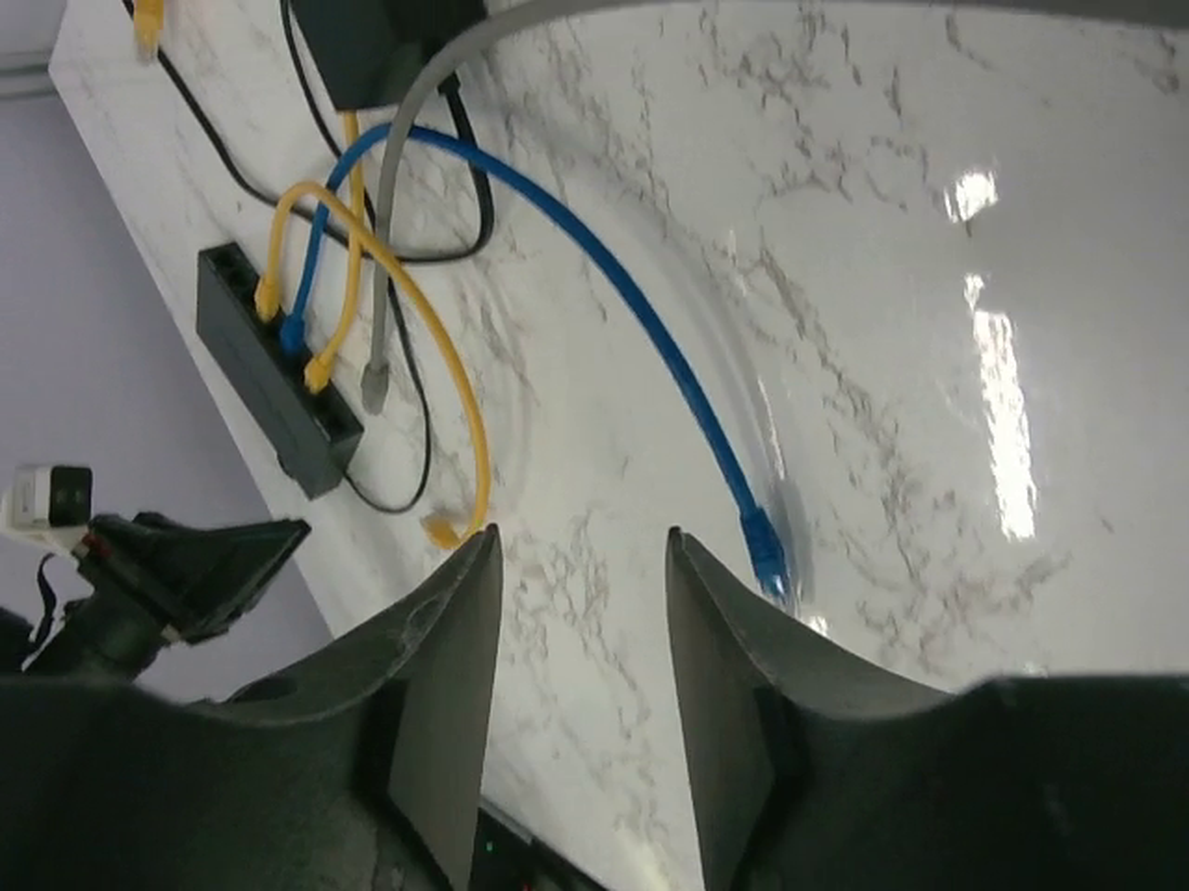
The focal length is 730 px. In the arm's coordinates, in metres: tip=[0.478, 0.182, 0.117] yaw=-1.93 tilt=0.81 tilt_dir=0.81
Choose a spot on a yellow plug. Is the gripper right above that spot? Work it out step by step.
Yellow plug: pixel (151, 32)
Spot straight below the gripper: (823, 381)
Error right in the image: about -0.406 m
Error up in the image: about 0.077 m
Image right, in the arm's axes = (cos(yaw), sin(yaw)) = (cos(-1.93), sin(-1.93)) = (-0.352, -0.936)
Image up, in the arm's axes = (-sin(yaw), cos(yaw)) = (0.936, -0.352)
Move = error right * image right + error up * image up = -0.406 * (-0.352, -0.936) + 0.077 * (0.936, -0.352) = (0.215, 0.353) m
Target = tip + move = (0.478, 0.182) + (0.215, 0.353) = (0.693, 0.535) m
Distance to move = sqrt(0.215^2 + 0.353^2) = 0.413 m
Lined up (within 0.02 m)? 0.413 >= 0.02, so no
